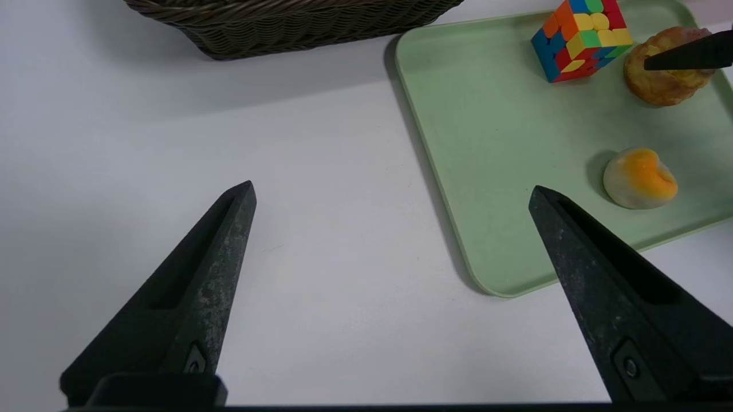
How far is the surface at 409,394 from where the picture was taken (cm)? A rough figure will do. Approximately 28 cm
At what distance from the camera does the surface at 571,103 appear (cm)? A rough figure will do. Approximately 38 cm
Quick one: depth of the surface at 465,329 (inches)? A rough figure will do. Approximately 12 in
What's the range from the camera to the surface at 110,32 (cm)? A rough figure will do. Approximately 32 cm
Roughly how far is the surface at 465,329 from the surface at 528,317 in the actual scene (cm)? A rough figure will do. Approximately 6 cm
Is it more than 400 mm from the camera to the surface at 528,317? No
